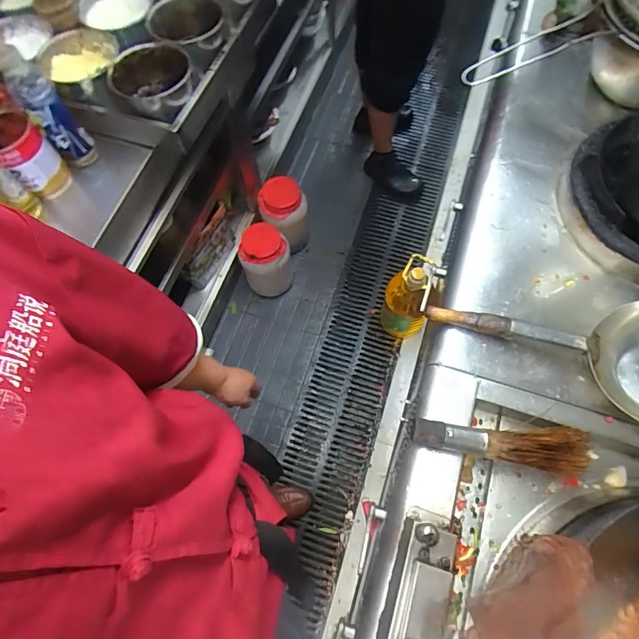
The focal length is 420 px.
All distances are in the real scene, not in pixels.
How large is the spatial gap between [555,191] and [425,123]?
1.437 metres

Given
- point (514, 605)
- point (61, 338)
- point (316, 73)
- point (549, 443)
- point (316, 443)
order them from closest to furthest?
point (61, 338), point (514, 605), point (549, 443), point (316, 443), point (316, 73)

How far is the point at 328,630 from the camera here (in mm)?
1223

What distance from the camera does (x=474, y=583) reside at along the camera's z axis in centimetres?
60.9

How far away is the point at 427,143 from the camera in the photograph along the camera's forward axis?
203.7 cm

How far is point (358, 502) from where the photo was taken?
1337mm

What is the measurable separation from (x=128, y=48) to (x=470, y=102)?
1823 mm

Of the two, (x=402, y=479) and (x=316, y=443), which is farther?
(x=316, y=443)

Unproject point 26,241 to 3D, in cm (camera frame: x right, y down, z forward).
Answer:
(-22.6, -6.0, 32.3)

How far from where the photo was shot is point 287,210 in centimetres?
147.9

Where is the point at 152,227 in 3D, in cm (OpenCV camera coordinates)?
(-41.9, -23.1, 104.8)

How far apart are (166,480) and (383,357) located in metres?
1.278

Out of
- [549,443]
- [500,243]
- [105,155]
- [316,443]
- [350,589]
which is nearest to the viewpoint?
[549,443]

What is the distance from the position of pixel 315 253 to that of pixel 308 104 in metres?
0.753

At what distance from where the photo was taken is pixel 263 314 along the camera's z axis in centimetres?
161.1

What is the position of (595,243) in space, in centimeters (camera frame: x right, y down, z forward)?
(48.6, -13.5, 73.6)

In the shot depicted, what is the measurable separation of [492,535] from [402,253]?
1.241 m

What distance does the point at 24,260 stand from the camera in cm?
31.5

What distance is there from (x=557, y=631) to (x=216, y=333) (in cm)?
132.3

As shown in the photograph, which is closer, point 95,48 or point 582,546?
point 582,546

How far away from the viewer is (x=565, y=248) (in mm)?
766

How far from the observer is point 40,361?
9.61 inches
